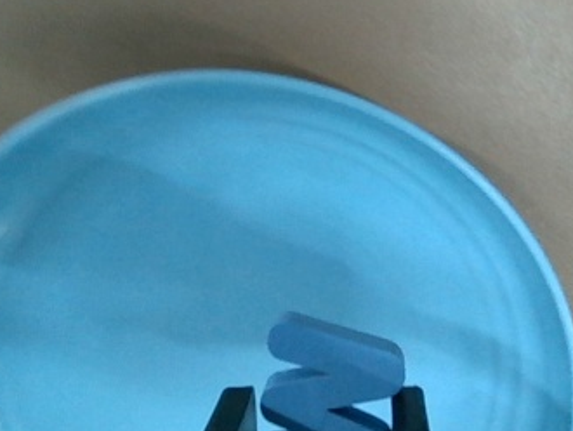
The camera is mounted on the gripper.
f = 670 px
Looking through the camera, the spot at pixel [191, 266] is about 208mm away.
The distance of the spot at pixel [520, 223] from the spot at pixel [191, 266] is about 98mm.
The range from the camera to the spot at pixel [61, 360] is 221mm.
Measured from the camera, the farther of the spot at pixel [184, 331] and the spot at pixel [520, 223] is the spot at pixel [184, 331].
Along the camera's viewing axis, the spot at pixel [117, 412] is 225mm out.
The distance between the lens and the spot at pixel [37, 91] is 202mm.
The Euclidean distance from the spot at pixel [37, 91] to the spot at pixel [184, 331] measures 83mm.
